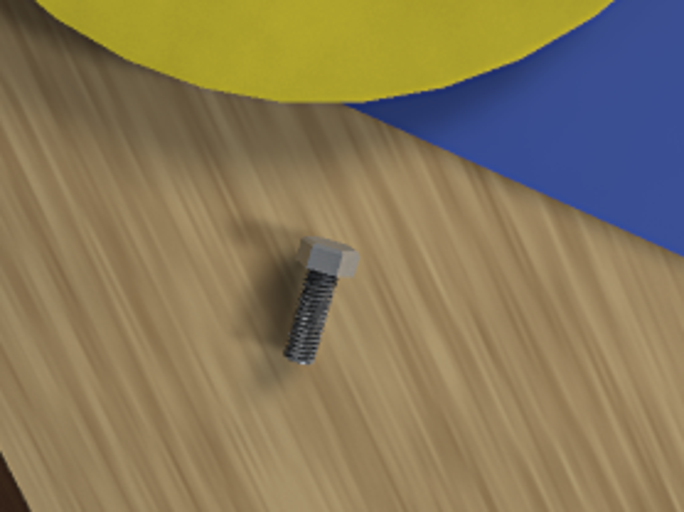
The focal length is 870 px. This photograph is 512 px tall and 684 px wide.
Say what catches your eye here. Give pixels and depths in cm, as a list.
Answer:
- bolt (316, 294): 25.5 cm

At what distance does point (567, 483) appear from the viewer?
0.267 metres

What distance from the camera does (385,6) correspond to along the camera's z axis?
0.238 meters

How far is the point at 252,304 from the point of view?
269 mm

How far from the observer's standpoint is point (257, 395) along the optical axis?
0.897 ft

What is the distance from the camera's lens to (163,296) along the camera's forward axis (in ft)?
0.892
